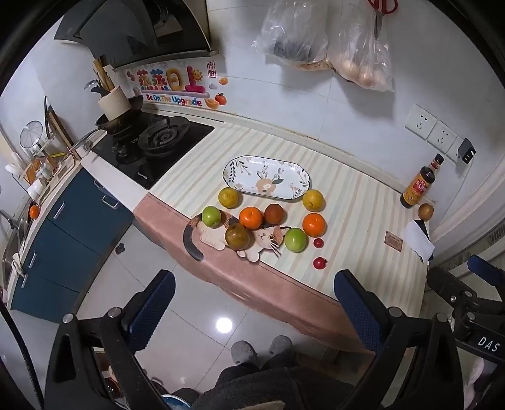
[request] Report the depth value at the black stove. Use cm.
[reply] 70.1
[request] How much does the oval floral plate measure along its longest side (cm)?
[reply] 28.5
